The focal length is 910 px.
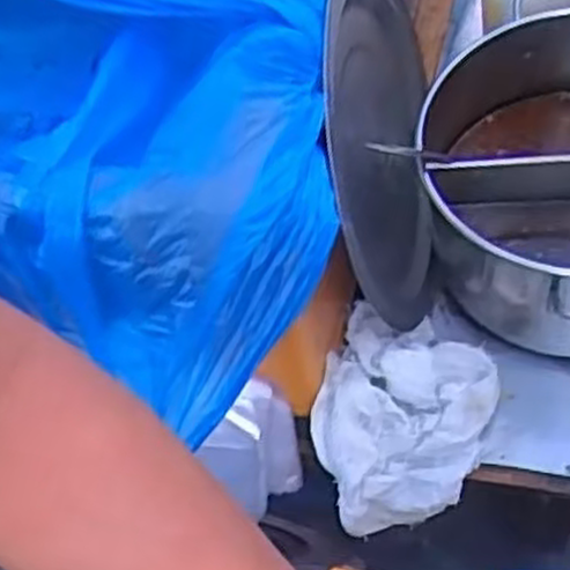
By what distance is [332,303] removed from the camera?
0.847 metres

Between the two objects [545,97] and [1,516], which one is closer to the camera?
[1,516]

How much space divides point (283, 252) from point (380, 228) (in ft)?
0.819

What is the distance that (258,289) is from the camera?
24.13 inches

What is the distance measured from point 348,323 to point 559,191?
0.233 meters

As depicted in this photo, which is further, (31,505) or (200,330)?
(200,330)

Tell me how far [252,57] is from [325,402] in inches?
11.87

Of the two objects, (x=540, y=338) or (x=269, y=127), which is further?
(x=540, y=338)

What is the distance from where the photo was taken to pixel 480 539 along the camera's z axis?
3.278ft

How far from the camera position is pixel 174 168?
23.78 inches

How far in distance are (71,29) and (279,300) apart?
502 mm

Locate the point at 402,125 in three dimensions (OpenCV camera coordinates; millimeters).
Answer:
(118, -154, 917)

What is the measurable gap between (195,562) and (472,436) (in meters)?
0.460

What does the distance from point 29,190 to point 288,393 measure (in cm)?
28.6

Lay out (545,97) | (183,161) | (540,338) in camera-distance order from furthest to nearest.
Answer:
(545,97)
(540,338)
(183,161)

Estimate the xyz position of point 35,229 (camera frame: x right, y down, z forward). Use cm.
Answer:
(-16.5, -3.4, 65.1)

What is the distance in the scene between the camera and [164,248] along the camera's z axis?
23.96 inches

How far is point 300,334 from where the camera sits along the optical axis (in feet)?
2.670

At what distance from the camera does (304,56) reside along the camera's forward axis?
2.168ft

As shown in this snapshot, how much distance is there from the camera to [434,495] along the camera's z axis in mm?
792

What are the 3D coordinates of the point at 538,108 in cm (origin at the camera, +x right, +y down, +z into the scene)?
(26.5, -18.2, 95.7)

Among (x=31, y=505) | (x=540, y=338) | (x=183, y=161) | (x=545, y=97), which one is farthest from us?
(x=545, y=97)

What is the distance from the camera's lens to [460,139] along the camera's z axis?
94.9 cm
